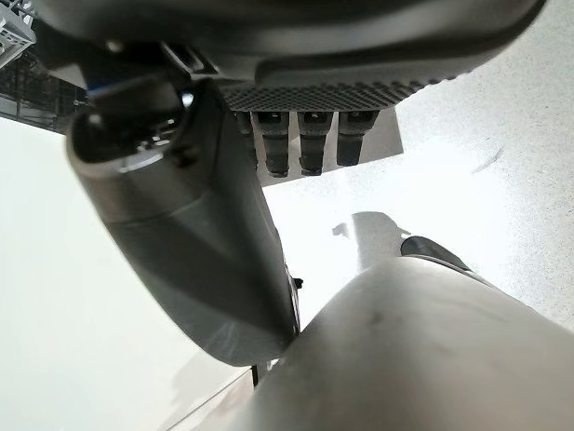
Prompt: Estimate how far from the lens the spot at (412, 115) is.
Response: 63.7cm

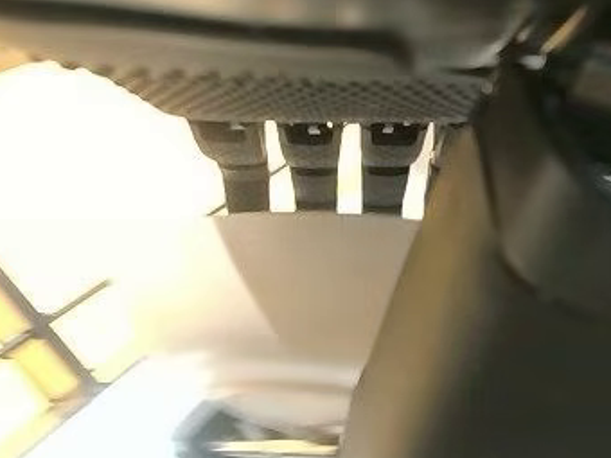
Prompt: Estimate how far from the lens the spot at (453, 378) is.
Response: 6.5cm

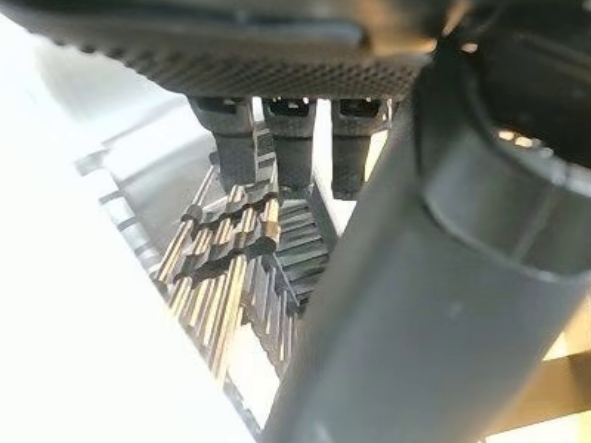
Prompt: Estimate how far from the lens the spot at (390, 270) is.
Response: 6.1cm

